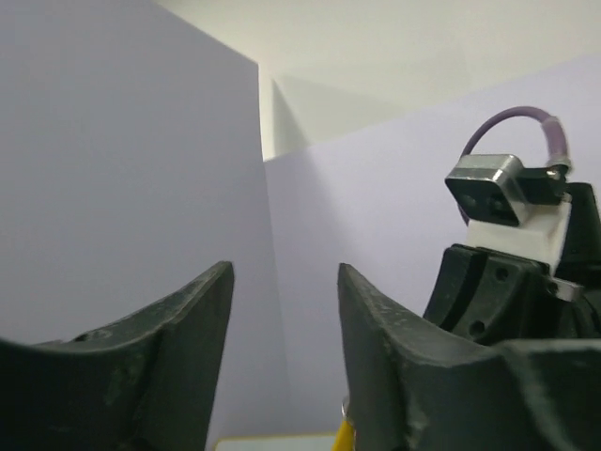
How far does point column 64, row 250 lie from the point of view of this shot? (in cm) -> roughly 65.7 centimetres
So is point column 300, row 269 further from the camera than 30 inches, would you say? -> yep
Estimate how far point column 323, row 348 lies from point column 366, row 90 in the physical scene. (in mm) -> roughly 732 millimetres
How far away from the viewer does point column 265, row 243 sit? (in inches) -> roughly 42.1 inches
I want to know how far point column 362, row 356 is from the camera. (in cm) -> roughly 9.0 centimetres
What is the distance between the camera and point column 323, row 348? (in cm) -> roughly 97.9 centimetres
